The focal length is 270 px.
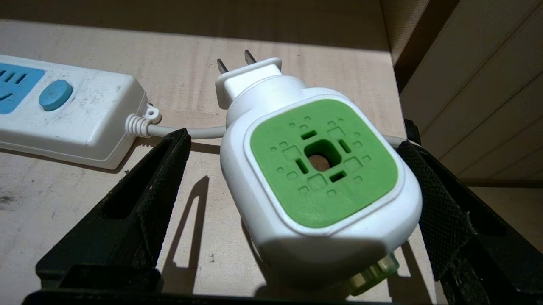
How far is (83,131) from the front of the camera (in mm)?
141

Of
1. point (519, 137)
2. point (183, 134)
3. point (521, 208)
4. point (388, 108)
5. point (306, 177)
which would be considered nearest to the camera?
point (306, 177)

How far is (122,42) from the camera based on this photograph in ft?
0.715

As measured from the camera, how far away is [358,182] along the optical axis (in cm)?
7.3

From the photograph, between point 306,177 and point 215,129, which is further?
point 215,129

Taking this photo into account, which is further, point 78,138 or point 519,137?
point 519,137

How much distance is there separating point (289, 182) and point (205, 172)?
0.106 metres

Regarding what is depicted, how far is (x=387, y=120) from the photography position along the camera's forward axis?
19.1 centimetres

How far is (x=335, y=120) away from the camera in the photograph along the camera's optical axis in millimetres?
82

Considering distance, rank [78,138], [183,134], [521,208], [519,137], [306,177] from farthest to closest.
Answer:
[521,208] > [519,137] > [78,138] > [183,134] > [306,177]

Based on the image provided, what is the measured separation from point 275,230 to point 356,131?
0.037 m

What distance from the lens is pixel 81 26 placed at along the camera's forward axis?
225mm

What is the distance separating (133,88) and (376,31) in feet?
0.652

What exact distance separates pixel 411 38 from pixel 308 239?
18.8cm

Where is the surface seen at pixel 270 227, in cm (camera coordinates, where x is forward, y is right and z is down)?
(6.9, 0.0, 1.8)

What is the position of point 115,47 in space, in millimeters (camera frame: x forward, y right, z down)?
(215, -124, -85)

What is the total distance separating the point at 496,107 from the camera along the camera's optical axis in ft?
1.929

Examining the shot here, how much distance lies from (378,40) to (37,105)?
24.1 centimetres

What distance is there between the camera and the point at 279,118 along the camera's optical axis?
0.081 metres

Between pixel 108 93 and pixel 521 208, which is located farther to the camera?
pixel 521 208

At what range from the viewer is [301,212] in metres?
0.068

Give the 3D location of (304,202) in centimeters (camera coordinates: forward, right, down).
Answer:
(6.9, 0.8, 1.2)

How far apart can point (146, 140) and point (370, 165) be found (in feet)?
0.477
